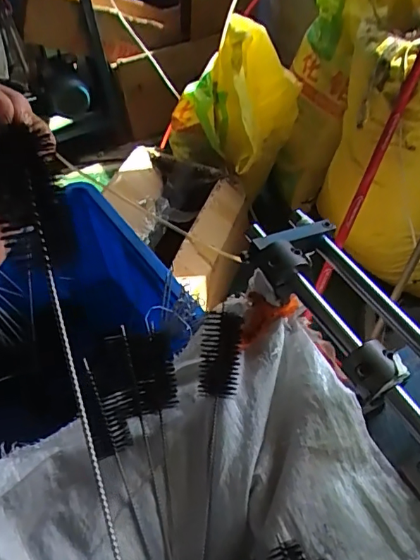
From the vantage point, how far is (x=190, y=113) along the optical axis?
57.34 inches

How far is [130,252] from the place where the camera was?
31.11 inches

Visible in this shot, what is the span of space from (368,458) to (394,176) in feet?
2.811

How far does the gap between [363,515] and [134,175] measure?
3.704 ft

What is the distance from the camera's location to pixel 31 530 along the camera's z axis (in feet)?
1.341

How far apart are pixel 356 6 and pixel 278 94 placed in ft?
1.019

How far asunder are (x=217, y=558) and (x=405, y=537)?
0.151 metres

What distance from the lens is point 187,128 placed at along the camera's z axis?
4.887ft

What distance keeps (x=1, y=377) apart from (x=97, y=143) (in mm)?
1305

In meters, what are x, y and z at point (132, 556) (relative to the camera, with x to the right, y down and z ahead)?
(-0.063, 0.225, 0.404)

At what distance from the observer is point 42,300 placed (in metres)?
0.845

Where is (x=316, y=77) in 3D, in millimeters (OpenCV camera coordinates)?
(324, -616, 1491)

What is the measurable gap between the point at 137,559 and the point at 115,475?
68 mm

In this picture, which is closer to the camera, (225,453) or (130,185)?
(225,453)

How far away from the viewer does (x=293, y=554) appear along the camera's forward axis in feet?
1.212

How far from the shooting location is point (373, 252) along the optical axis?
4.205 ft

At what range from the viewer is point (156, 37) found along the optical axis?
6.762 feet

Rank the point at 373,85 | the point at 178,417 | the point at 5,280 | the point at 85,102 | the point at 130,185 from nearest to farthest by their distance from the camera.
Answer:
the point at 178,417 → the point at 5,280 → the point at 373,85 → the point at 130,185 → the point at 85,102

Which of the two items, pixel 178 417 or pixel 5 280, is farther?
pixel 5 280

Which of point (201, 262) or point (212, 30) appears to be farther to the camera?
point (212, 30)

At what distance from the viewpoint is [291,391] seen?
0.447 meters

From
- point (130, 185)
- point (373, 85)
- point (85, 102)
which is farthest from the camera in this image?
point (85, 102)

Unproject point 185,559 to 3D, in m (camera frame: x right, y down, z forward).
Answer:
(-0.020, 0.232, 0.412)
